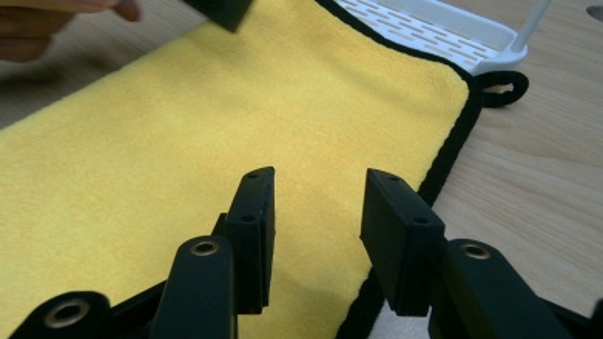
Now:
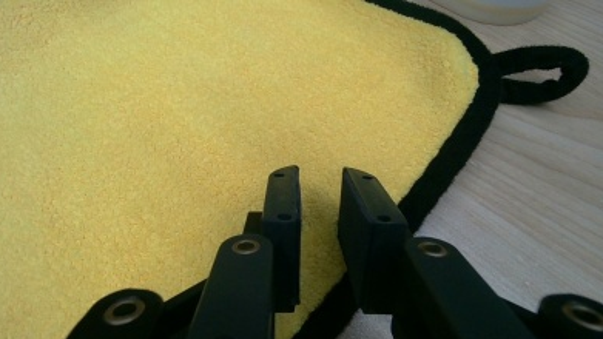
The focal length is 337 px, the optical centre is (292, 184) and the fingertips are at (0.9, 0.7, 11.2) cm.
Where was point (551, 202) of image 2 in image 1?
[531, 213]
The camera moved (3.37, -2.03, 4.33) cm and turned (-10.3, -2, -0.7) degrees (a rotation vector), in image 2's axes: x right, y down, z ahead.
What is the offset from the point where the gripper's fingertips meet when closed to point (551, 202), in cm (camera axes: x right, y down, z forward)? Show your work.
Match in image 1: (531, 213)
Lens distortion: small
Without the rotation = (531, 213) rotated by (10.3, 2, 0.7) degrees = (549, 155)
Parallax in y = 155 − 202 = -47 px
Pixels from centre = 155 − 184 = -29 px
Depth = (focal length × move down − pixels from centre × move ahead) / parallax = (337 × (-2.03) − (-29) × 4.33) / (-47) = (-684.11 − (-125.57)) / (-47) = -558.54 / (-47) = 11.9 cm
Right of the camera ≈ 9.3 cm
Down from the camera ≈ 0.6 cm
Offset = (right, down, depth) − fingertips = (9.3, 0.6, 11.9) − (0.9, 0.7, 11.2) = (8.4, -0.1, 0.7) cm
Between the fingers? no
